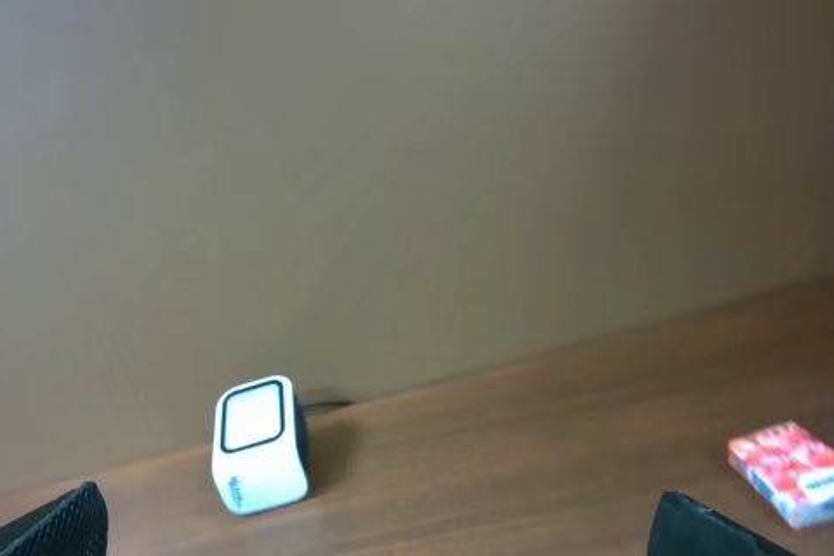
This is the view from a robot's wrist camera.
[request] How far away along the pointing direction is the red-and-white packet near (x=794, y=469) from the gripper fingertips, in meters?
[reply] 0.244 meters
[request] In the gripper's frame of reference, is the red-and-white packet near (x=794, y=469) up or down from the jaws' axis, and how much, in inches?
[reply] down 7.7 inches
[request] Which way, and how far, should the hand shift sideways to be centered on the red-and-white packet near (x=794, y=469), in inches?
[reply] right 11.6 inches
